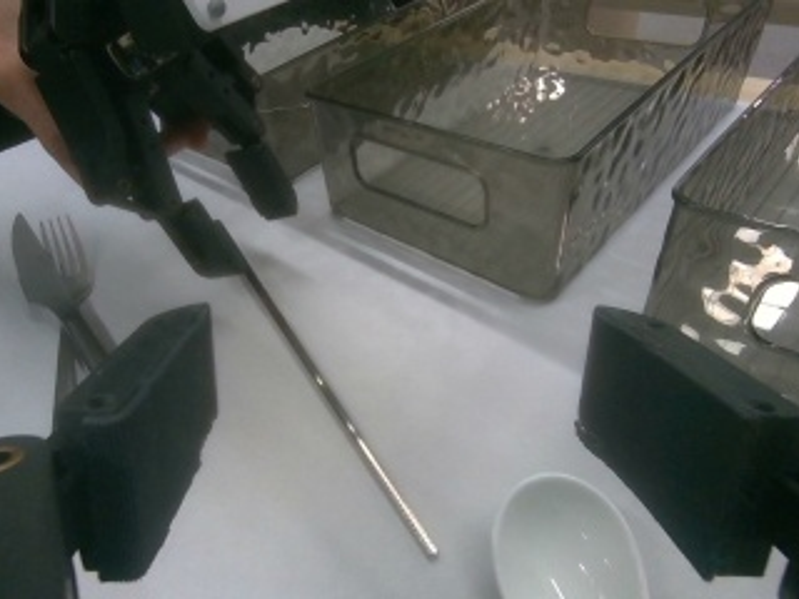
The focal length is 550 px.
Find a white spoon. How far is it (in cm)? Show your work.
Position in the image: (565, 545)
Edges: (493, 536), (632, 536)
Size in pixels = 632 - 493 = 139 px
True size ~ 4.1 cm
Distance from the camera = focal length * true size / size in pixels = 550 * 4.1 / 139 = 16.2 cm
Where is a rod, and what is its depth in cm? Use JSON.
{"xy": [333, 400], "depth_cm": 23.1}
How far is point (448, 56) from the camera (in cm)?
36.3
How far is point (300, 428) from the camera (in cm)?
22.6
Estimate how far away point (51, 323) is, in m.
0.30
